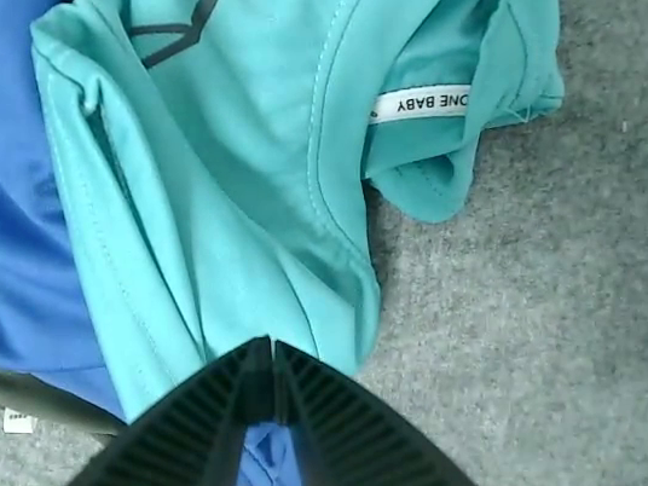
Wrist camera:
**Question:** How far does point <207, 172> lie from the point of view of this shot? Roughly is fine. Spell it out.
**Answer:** one hundred forty-six millimetres

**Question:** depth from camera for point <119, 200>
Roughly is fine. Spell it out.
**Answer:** one hundred twenty-eight millimetres

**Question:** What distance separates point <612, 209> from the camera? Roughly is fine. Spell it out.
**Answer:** two hundred ten millimetres

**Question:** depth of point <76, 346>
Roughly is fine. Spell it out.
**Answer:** one hundred sixty-seven millimetres

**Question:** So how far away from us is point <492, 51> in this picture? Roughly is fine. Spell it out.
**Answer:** one hundred sixty-eight millimetres

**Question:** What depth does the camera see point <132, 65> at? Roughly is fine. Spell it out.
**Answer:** one hundred thirty-one millimetres

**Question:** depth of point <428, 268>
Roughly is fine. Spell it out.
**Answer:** two hundred eighteen millimetres

